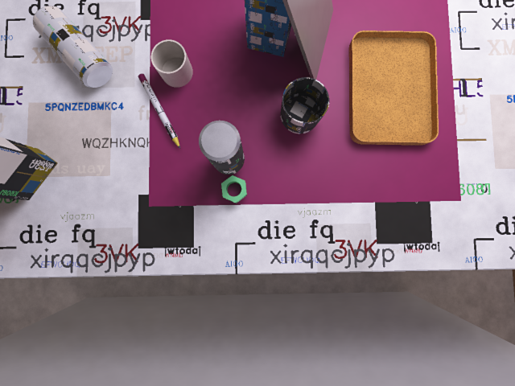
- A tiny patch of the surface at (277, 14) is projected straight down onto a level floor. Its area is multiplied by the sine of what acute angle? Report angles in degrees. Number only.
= 0
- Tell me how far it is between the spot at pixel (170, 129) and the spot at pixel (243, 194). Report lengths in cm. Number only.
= 16.4
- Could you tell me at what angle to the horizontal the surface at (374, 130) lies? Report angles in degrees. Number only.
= 0
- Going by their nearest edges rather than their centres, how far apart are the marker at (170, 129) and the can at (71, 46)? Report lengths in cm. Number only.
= 4.1
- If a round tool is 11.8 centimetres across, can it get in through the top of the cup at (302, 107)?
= no
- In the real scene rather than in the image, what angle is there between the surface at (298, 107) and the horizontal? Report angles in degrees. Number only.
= 0
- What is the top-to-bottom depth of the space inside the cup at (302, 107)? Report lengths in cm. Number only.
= 6.4
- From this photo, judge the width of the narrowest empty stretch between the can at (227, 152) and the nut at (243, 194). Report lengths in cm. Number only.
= 0.4
